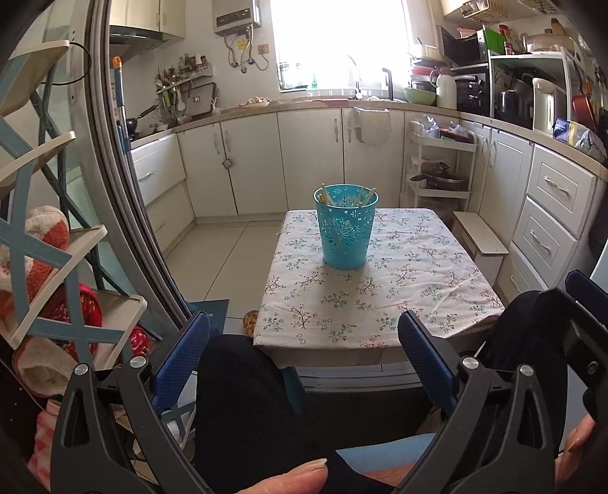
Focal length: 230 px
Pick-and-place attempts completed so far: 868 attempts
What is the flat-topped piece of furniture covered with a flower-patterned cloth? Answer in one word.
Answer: Table
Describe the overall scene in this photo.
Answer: A kitchen with white cabinets runs around a bright window, with appliances and dishes on the counter at the right. In front is a low surface covered with a flowery cloth, and a blue-green container with holes stands on it. Shelves holding red and white items are at the left, and the dark jaws of a gripper show at the bottom.
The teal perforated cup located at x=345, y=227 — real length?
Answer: 19.9 cm.
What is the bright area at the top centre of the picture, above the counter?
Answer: A kitchen window
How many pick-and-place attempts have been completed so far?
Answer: 868 attempts
